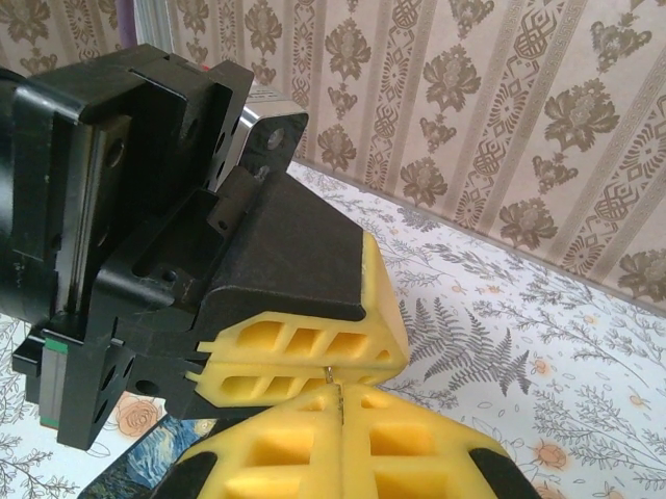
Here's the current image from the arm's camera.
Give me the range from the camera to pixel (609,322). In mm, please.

The camera is separated from pixel (609,322) by 412mm.

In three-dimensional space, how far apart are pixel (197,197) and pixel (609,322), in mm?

distance from pixel (197,197) to pixel (609,322) is roughly 448mm

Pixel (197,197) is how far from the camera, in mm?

The estimated depth of pixel (197,197) from the camera is 106mm.

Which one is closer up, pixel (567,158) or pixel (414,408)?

Of pixel (567,158) and pixel (414,408), the lower depth value goes to pixel (414,408).

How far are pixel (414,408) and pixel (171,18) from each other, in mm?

Straight-line distance, pixel (414,408) to pixel (171,18): 767mm.

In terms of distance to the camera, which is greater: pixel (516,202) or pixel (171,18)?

Between pixel (516,202) and pixel (171,18), the object deeper in the scene is pixel (171,18).

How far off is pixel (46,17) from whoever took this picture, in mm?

The distance between the lens and pixel (46,17) is 549mm.

